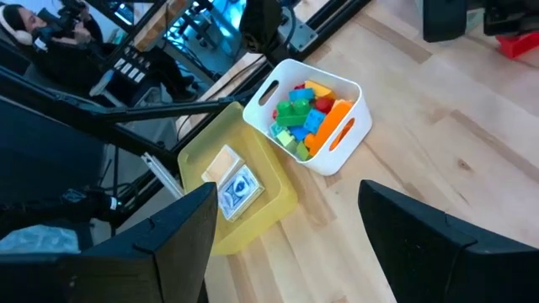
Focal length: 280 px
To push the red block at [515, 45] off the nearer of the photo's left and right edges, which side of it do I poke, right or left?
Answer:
left
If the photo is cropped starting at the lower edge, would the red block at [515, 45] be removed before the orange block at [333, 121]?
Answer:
no
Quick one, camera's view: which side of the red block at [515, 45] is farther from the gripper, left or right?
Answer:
right
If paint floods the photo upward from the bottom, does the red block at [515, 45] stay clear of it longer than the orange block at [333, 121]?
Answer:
yes
